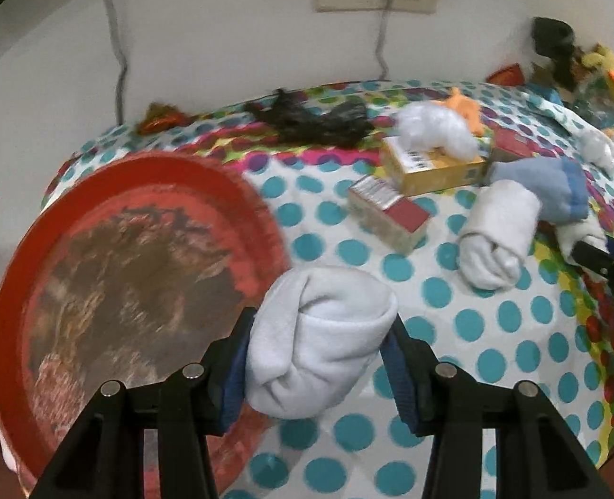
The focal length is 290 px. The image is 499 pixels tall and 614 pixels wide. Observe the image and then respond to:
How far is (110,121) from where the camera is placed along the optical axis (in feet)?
1.061

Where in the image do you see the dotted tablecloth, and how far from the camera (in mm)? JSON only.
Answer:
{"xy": [501, 331], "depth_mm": 168}

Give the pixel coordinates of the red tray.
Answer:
(60, 222)

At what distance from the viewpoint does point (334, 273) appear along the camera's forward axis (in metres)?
0.101

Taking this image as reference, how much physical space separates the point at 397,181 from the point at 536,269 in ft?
0.477

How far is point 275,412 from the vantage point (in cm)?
9.1

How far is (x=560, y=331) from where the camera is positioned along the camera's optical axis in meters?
0.157

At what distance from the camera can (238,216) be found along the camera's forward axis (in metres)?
0.239

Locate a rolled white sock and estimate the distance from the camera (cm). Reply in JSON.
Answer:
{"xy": [321, 338], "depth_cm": 9.2}

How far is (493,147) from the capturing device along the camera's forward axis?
214 mm

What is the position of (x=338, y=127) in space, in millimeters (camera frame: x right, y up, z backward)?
(30, 116, -260)

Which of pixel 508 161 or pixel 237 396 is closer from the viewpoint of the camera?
pixel 237 396

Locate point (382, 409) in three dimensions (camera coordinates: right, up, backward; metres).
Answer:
(0.044, -0.097, -0.153)

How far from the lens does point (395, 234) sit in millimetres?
198

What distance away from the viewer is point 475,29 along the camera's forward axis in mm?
291

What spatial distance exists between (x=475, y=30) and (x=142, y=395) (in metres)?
0.530

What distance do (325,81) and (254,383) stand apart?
1.269 ft

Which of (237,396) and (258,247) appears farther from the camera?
(258,247)

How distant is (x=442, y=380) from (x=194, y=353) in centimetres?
16.3

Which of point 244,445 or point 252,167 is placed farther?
point 252,167
